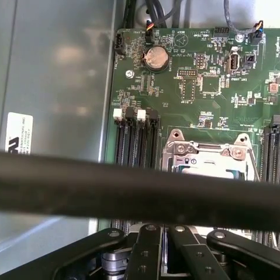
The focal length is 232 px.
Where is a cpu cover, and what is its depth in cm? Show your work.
Pixel: (207, 153)
Opposite edges: (163, 149), (254, 157)
Apparent size = √((254 − 163)² + (157 − 149)²) = 91 px
Actual size ≈ 7.4 cm
Depth = focal length × actual size ÷ apparent size = 232 × 7.4 ÷ 91 = 18.9 cm
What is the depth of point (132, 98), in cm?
20.9
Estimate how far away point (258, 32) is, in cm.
18.0
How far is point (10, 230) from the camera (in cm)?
10.2
